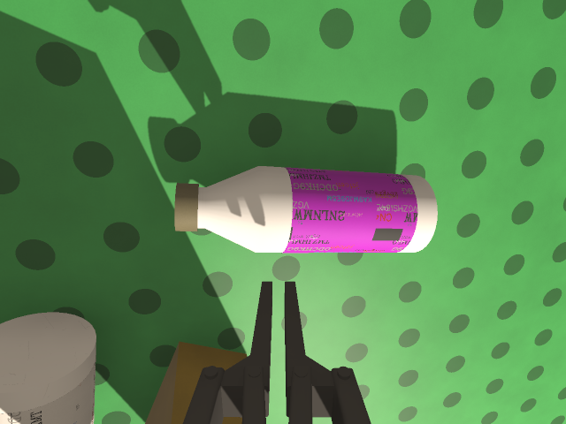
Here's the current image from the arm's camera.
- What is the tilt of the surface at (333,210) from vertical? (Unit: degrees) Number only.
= 69
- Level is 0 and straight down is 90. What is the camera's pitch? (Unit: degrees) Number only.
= 65
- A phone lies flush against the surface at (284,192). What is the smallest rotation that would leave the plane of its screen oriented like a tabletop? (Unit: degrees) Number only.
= 42
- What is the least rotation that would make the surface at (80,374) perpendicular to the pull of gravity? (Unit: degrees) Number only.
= 65
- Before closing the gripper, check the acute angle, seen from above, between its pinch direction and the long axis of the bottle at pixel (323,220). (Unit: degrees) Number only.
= 6
